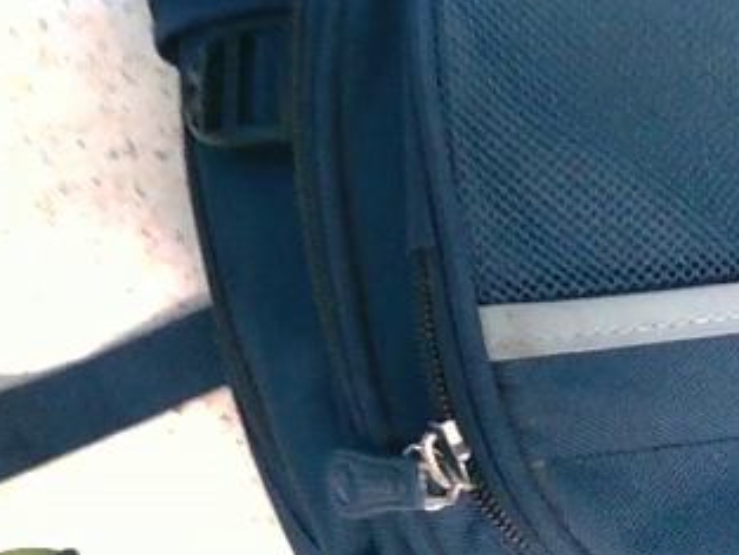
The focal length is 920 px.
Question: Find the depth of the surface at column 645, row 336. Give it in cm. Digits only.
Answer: 16.7

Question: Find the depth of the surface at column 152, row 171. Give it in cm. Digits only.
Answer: 29.0

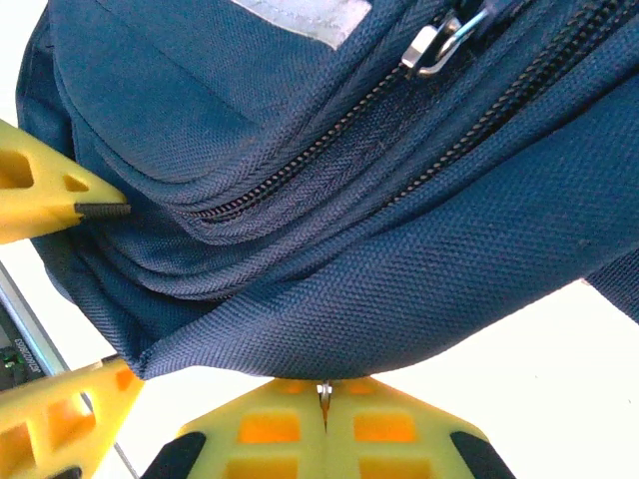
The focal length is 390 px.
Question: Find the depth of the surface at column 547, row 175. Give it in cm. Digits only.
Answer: 6.3

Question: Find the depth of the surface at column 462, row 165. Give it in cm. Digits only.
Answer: 7.1

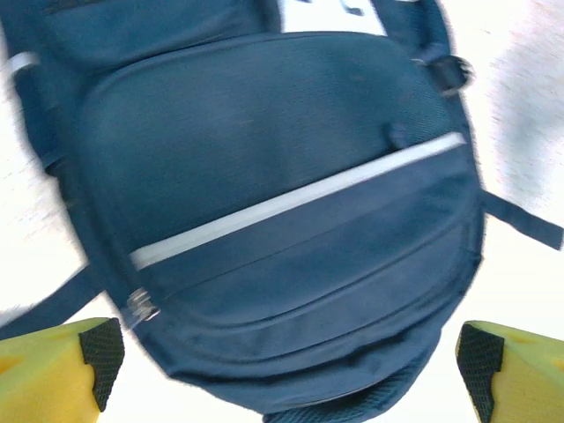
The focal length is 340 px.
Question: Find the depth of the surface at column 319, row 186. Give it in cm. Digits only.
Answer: 20.4

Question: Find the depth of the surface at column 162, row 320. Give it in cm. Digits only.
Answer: 18.8

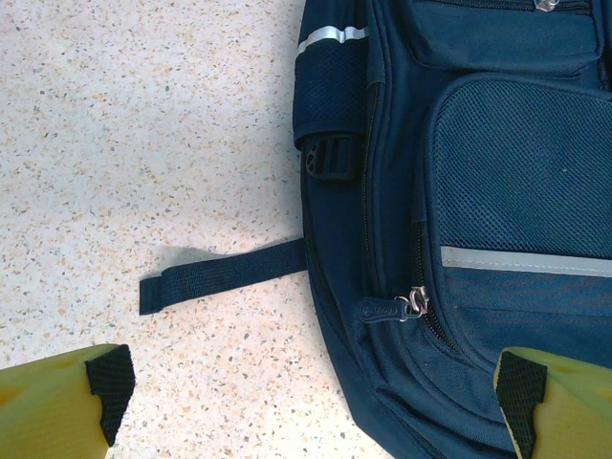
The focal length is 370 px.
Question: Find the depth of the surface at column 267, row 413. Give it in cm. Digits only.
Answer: 25.7

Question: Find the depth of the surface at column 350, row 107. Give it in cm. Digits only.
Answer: 25.8

